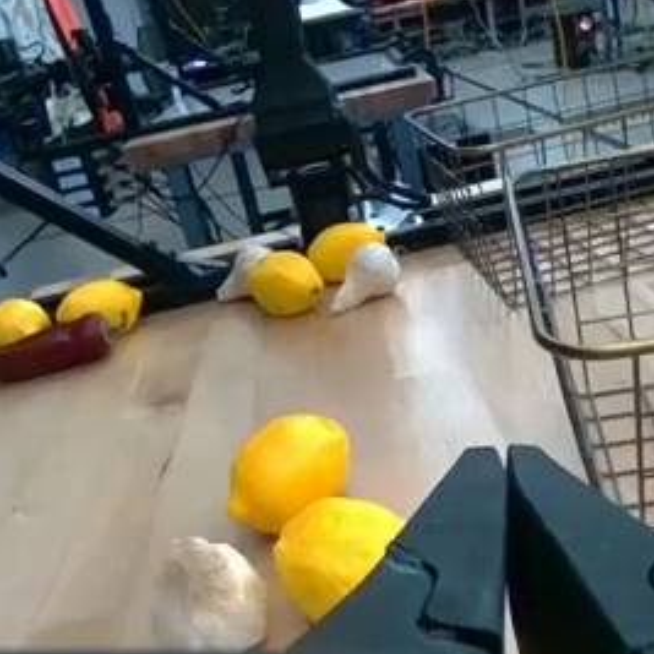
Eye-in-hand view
If y increases upward from the bottom of the image, is the y of the white bulb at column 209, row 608 minus the y of the yellow lemon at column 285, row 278 negative or positive?
A: positive B: negative
B
Tearing strips off a print of this image starting at its bottom, which of the yellow lemon or the white bulb is torn away first?
A: the yellow lemon B: the white bulb
B
Advising a photographer using on-camera flash on two matching objects: which risks being overexposed, the yellow lemon or the white bulb?
A: the white bulb B: the yellow lemon
A
For the white bulb and the yellow lemon to be equally far from the camera by moving only the yellow lemon, should the yellow lemon go toward the camera or away from the camera?
A: toward the camera B: away from the camera
A
